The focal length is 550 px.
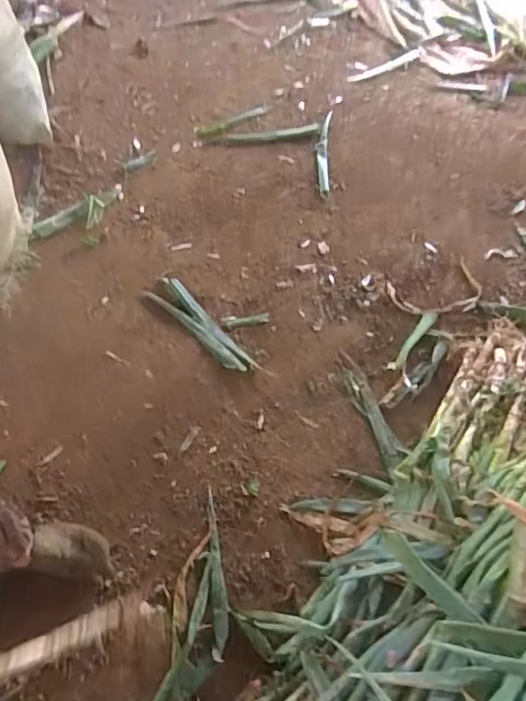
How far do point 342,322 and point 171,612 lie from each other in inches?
32.89

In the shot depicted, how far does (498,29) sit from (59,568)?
7.722ft

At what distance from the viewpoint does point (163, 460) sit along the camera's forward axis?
124.9cm

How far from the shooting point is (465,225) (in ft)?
5.591

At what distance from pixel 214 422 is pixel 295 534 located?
0.315 m

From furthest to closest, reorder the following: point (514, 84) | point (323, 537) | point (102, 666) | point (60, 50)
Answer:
point (514, 84), point (60, 50), point (323, 537), point (102, 666)

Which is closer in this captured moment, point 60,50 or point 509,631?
point 509,631

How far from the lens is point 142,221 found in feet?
5.177

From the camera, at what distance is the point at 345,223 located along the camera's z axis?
165.8 centimetres

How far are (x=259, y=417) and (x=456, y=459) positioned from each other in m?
0.447

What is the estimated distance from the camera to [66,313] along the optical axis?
1.406m

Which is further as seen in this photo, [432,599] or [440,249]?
[440,249]

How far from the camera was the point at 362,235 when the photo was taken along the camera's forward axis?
1649 millimetres

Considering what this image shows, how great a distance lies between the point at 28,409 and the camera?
1272 mm

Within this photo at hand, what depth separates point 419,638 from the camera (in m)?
0.893

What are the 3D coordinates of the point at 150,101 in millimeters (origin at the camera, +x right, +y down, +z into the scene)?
(-382, -818, 1825)

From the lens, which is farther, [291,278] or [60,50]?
[60,50]

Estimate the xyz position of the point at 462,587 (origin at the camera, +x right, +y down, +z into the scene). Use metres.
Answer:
(0.328, 0.398, 0.934)

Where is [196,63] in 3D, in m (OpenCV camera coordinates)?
(-0.240, -0.981, 1.914)

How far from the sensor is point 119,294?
1.457 m

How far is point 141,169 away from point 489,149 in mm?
1142

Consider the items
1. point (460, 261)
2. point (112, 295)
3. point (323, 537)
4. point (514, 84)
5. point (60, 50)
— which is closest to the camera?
point (323, 537)

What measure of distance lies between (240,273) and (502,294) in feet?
2.379
